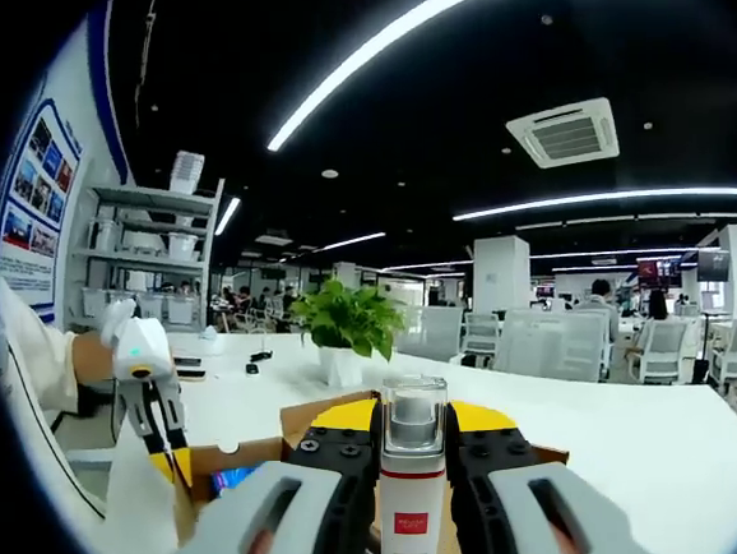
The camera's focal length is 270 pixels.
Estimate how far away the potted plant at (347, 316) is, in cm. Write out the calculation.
True size ≈ 25.0 cm
Edges: (328, 281), (368, 356)
Size in pixels = sqrt((368 - 328)^2 + (356 - 281)^2) = 85 px
Depth = focal length * true size / size in pixels = 270 * 25.0 / 85 = 79.4 cm
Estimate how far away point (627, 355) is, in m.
1.968
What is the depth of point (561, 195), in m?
3.232
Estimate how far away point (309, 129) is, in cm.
240.7
